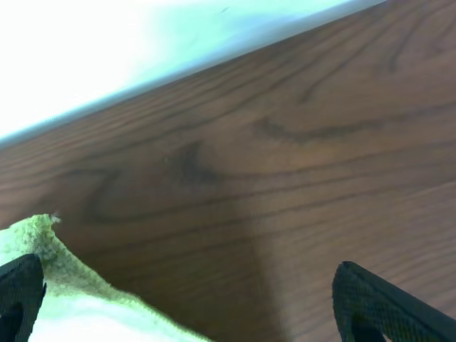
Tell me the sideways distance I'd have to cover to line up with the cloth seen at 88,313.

Left by 7.6 cm

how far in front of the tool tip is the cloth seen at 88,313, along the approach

~9.8 cm

